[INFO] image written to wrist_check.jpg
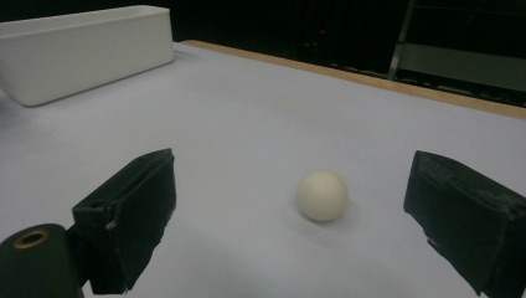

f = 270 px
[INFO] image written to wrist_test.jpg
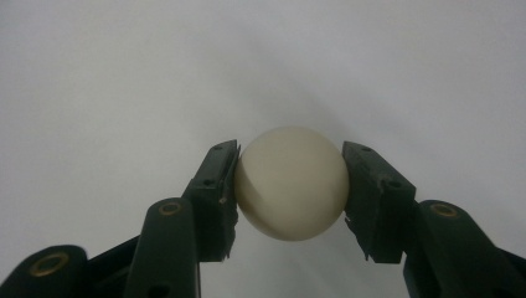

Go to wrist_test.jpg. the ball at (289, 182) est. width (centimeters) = 4
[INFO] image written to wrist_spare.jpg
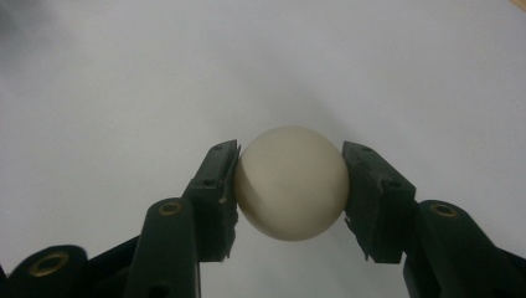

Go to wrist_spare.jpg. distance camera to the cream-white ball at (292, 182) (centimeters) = 8
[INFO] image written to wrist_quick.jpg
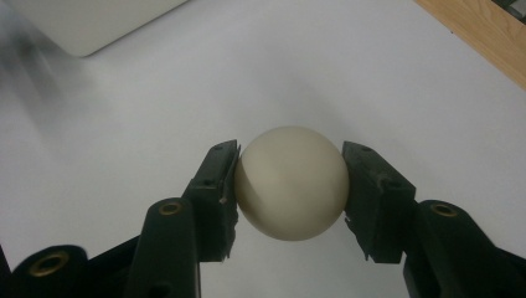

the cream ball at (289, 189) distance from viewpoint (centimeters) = 8
